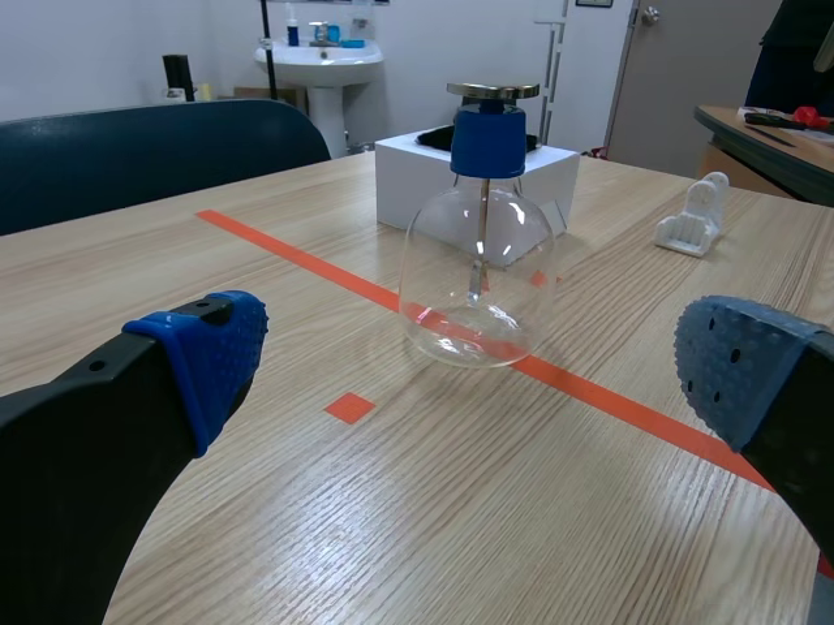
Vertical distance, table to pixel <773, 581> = 0.000 m.
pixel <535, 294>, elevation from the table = 0.055 m.
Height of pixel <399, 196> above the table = 0.030 m.
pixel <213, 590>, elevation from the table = 0.000 m.
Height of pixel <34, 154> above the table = 0.046 m.
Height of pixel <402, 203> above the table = 0.025 m.
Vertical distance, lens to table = 0.184 m.
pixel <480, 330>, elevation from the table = 0.038 m.
